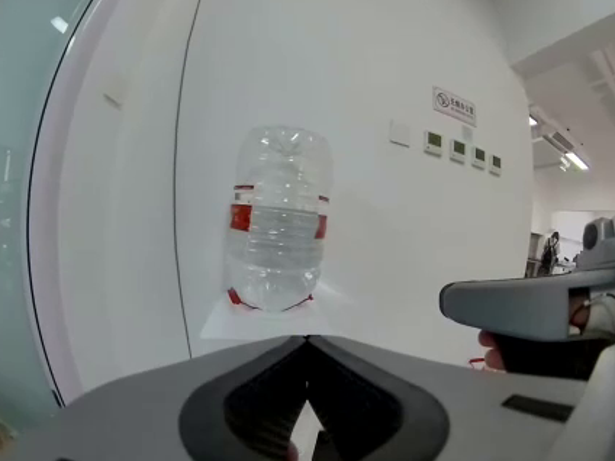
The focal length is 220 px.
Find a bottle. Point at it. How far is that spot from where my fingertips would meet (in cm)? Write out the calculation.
Where the fingertips would meet: at (321, 324), depth ≈ 11.0 cm
Bottle: at (280, 215), depth ≈ 46.5 cm
Forward = object depth − fingertip depth = 46.5 − 11.0 = 35.5 cm
Right of the fingertips ≈ -6.3 cm
Down from the fingertips ≈ -7.3 cm
Straight-line distance = √(forward² + right² + down²) = √(35.5² + (-6.3)² + (-7.3)²) = 36.8 cm
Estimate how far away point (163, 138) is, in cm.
61.7
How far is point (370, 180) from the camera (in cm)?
75.4
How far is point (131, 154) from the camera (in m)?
0.600
